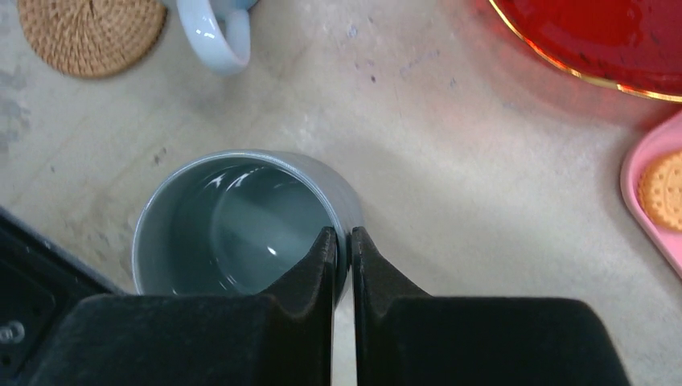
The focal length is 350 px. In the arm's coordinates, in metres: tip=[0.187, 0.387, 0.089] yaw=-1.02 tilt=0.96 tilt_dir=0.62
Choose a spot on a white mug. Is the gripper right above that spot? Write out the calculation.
White mug: at (221, 47)
Spot straight below the gripper: (356, 229)
Error right in the image ≈ -0.056 m
Error up in the image ≈ 0.085 m
Image right, in the arm's axes = (cos(yaw), sin(yaw)) = (cos(-1.02), sin(-1.02)) = (0.523, -0.852)
Image up, in the arm's axes = (-sin(yaw), cos(yaw)) = (0.852, 0.523)
Move = error right · image right + error up · image up = -0.056 · (0.523, -0.852) + 0.085 · (0.852, 0.523) = (0.043, 0.092) m
Goal = tip + move = (0.187, 0.387) + (0.043, 0.092) = (0.230, 0.479) m
Distance to move = √(0.043² + 0.092²) = 0.102 m
Lined up (within 0.02 m)? 0.102 ≥ 0.02, so no
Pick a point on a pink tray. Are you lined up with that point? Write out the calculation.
Pink tray: at (661, 141)
Spot straight below the gripper: (356, 229)
Error right in the image ≈ 0.181 m
Error up in the image ≈ 0.052 m
Image right, in the arm's axes = (cos(yaw), sin(yaw)) = (cos(-1.02), sin(-1.02)) = (0.523, -0.852)
Image up, in the arm's axes = (-sin(yaw), cos(yaw)) = (0.852, 0.523)
Move = error right · image right + error up · image up = 0.181 · (0.523, -0.852) + 0.052 · (0.852, 0.523) = (0.139, -0.127) m
Goal = tip + move = (0.187, 0.387) + (0.139, -0.127) = (0.326, 0.260) m
Distance to move = √(0.139² + (-0.127)²) = 0.188 m
Lined up (within 0.02 m)? 0.188 ≥ 0.02, so no
